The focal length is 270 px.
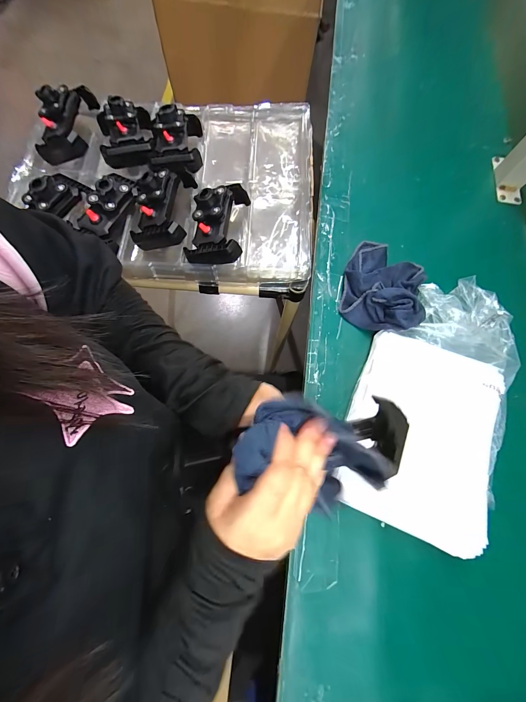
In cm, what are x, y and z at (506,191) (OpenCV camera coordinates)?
(42.2, -27.6, 46.7)

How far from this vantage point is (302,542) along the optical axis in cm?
31.8

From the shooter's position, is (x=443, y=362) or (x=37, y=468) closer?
(x=37, y=468)

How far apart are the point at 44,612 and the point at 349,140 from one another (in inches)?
28.03

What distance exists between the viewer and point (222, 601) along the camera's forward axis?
0.632ft

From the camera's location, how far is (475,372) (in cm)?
33.3

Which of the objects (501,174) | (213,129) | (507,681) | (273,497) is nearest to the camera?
(273,497)

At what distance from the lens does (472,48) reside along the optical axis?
0.964 metres

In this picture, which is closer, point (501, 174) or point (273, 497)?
point (273, 497)

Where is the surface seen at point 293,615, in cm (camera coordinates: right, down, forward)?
(3.4, 29.3, 29.7)

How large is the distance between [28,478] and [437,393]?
1.275 ft

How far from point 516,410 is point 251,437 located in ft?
1.307

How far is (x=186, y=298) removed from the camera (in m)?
1.148

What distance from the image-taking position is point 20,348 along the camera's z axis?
144mm

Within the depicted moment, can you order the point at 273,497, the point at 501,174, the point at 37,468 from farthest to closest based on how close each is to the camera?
1. the point at 501,174
2. the point at 273,497
3. the point at 37,468

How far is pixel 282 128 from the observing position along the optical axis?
0.535 metres

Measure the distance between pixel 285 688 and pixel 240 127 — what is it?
85.2 centimetres

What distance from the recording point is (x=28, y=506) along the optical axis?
13.7 centimetres

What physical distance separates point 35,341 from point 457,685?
523 millimetres

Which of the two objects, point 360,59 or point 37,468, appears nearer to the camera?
point 37,468

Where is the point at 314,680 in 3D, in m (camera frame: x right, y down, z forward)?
(0.054, 0.346, 0.283)

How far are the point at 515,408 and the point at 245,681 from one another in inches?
42.82

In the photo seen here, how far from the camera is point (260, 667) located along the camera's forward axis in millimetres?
825
